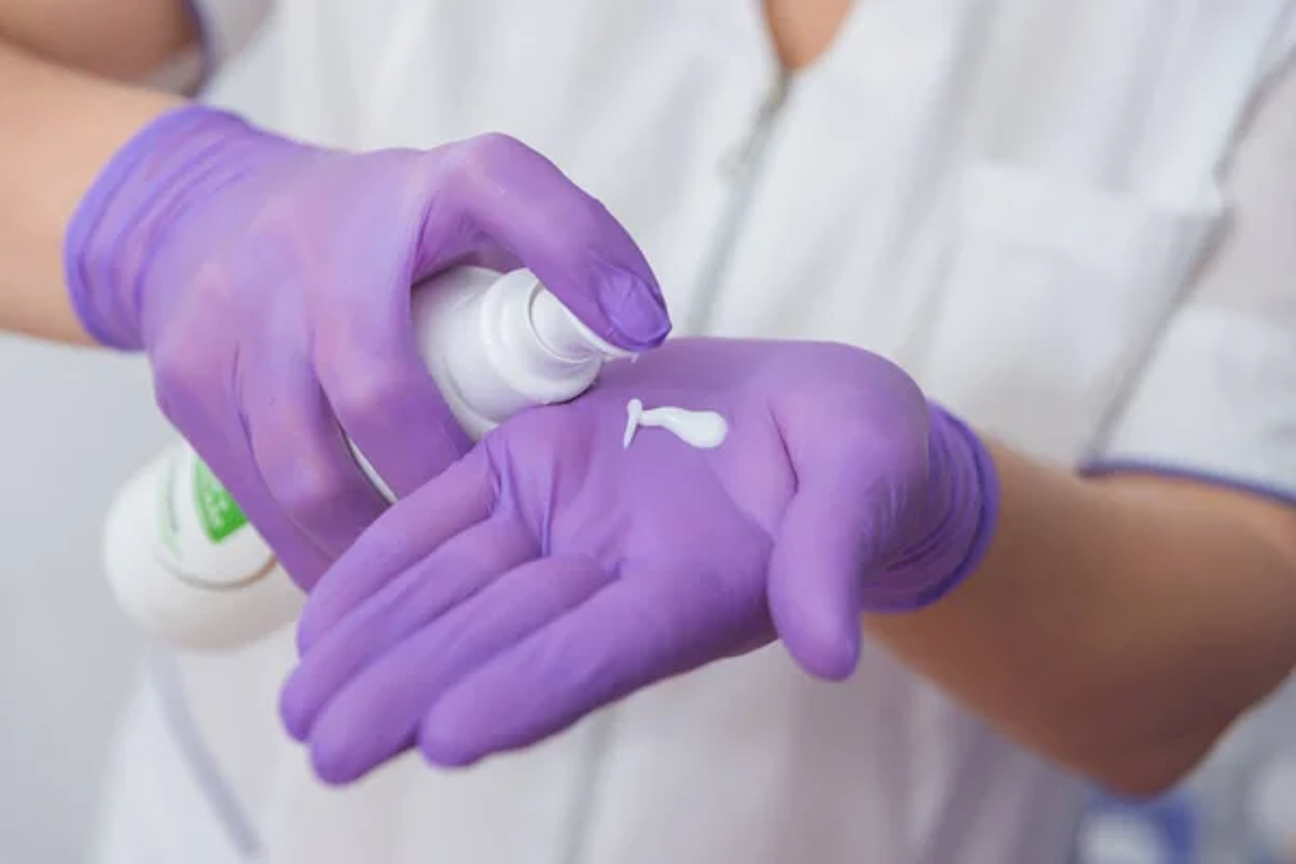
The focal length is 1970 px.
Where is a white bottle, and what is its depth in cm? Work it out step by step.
Pixel: (208, 528)
Opposite edges: (122, 605), (562, 307)
Apparent size = sqrt((562 - 122)^2 + (605 - 307)^2) = 531 px
Real size ≈ 16.6 cm
Depth = focal length * real size / apparent size = 1970 * 16.6 / 531 = 61.6 cm
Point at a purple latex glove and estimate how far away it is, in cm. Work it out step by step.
Pixel: (638, 554)
Opposite edges: (288, 683), (968, 430)
Apparent size = sqrt((968 - 288)^2 + (683 - 430)^2) = 726 px
Real size ≈ 17.5 cm
Depth = focal length * real size / apparent size = 1970 * 17.5 / 726 = 47.5 cm
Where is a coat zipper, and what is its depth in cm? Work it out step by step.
Pixel: (737, 201)
Opposite edges: (692, 333), (780, 70)
Apparent size = sqrt((780 - 692)^2 + (333 - 70)^2) = 277 px
Real size ≈ 8.7 cm
Depth = focal length * real size / apparent size = 1970 * 8.7 / 277 = 61.9 cm
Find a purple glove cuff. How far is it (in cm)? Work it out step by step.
Pixel: (137, 217)
Opposite edges: (81, 322), (197, 106)
Apparent size = sqrt((197 - 81)^2 + (322 - 106)^2) = 245 px
Real size ≈ 7.1 cm
Depth = focal length * real size / apparent size = 1970 * 7.1 / 245 = 57.1 cm
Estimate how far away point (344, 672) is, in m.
0.457
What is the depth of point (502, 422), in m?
0.505
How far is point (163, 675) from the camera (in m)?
0.772
